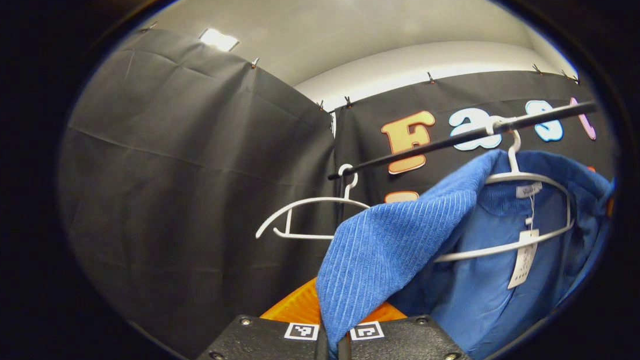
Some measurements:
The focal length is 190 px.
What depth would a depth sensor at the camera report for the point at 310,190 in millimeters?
872 mm

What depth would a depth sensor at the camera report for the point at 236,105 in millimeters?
648 mm

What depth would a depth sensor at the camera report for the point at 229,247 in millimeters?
514 mm

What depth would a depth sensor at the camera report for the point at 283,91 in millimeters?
885 mm

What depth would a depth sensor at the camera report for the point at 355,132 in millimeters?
1035 mm

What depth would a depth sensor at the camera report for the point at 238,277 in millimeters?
499 mm

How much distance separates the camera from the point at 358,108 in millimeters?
1082 mm

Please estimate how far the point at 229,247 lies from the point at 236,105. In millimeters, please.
605 mm

